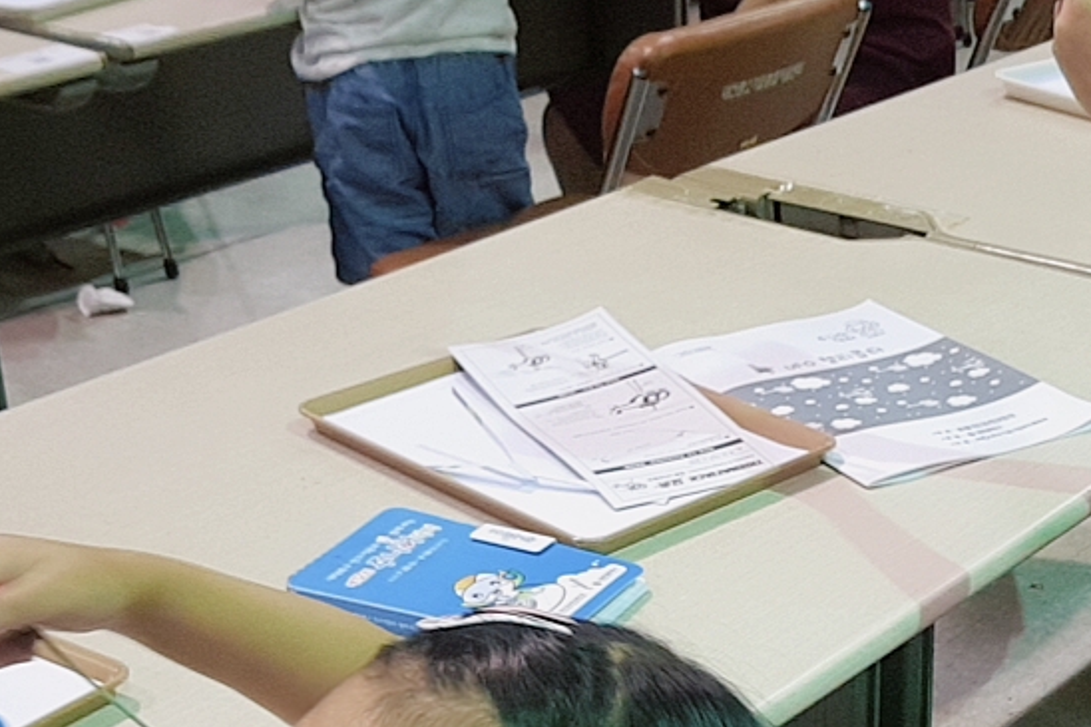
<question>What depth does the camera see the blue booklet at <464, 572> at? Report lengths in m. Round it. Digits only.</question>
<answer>1.4</answer>
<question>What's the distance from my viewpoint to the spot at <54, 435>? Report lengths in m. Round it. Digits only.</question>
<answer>1.6</answer>
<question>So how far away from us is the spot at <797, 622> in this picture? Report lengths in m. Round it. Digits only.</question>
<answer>1.4</answer>
